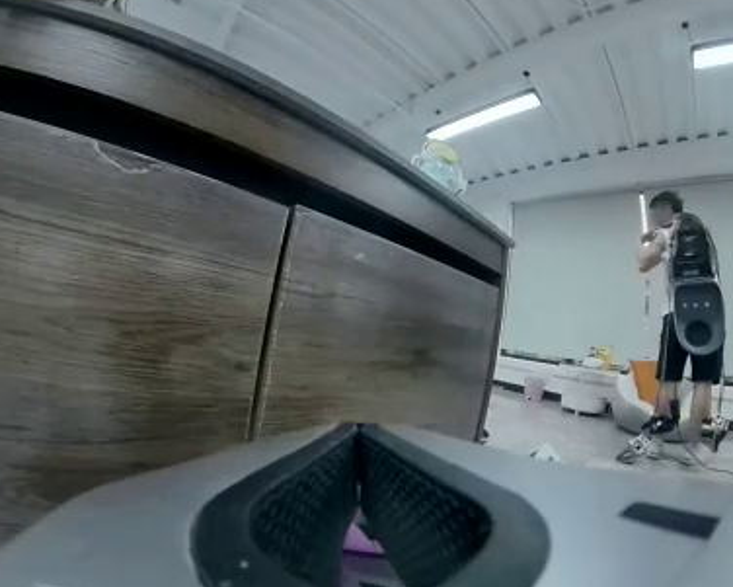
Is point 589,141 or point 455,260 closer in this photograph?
point 455,260

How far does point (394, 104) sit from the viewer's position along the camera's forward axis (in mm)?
2776

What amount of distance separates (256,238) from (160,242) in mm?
68

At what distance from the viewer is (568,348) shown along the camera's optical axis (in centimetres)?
313.0

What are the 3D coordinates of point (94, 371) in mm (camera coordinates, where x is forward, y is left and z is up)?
(139, 167, -50)

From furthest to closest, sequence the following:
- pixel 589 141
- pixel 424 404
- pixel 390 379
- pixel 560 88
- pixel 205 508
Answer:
pixel 589 141, pixel 560 88, pixel 424 404, pixel 390 379, pixel 205 508

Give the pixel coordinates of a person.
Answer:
(704, 365)

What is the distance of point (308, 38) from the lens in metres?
2.020

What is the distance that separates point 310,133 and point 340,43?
274.1 centimetres

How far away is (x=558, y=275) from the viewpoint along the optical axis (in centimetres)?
331.7

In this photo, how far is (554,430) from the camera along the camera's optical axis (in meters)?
1.924

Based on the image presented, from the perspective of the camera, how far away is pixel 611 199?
9.595ft

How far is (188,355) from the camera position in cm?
18.0

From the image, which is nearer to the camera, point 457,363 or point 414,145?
point 457,363

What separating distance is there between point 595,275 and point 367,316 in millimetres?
3820

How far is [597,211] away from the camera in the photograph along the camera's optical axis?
3.040 meters

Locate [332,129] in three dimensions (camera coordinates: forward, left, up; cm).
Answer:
(24.2, 2.9, 14.7)

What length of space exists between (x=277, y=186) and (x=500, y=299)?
387mm
